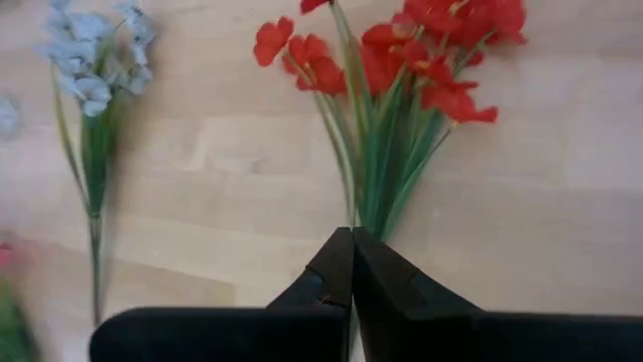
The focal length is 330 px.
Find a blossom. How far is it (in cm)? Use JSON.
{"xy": [273, 34], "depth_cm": 25.8}
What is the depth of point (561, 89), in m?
0.185
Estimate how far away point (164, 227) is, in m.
0.308
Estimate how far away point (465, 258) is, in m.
0.206
